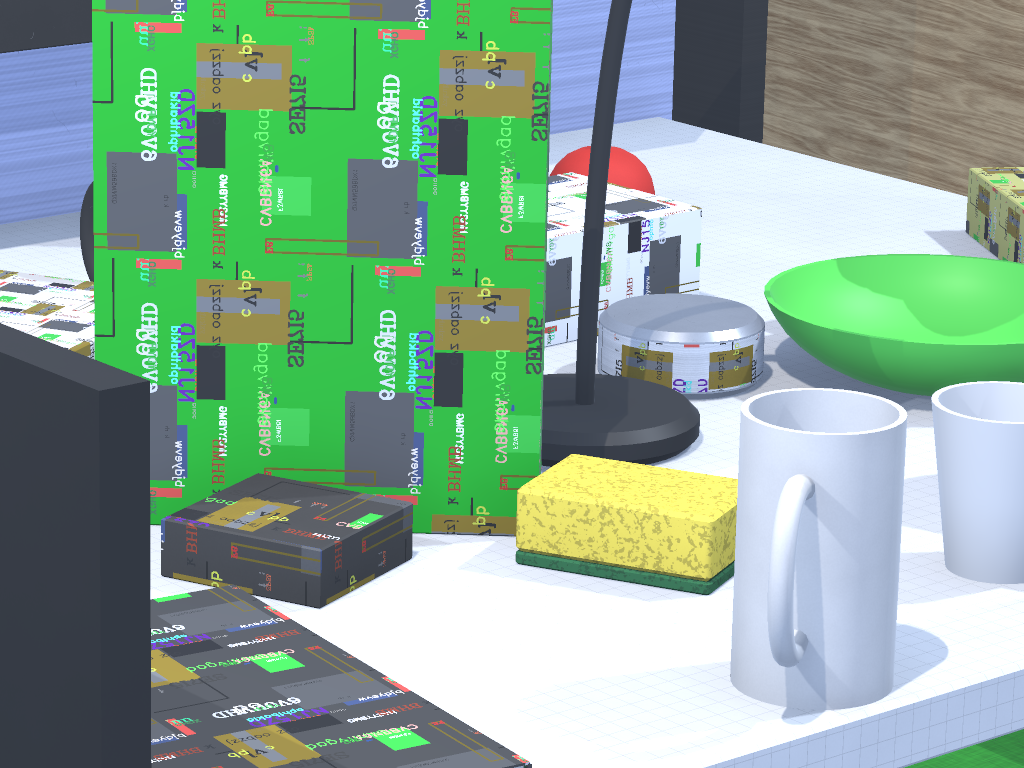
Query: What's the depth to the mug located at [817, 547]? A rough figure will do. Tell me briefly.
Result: About 1.5 m.
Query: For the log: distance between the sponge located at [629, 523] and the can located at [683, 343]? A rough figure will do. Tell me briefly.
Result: Around 0.3 m.
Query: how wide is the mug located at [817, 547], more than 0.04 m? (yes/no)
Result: yes
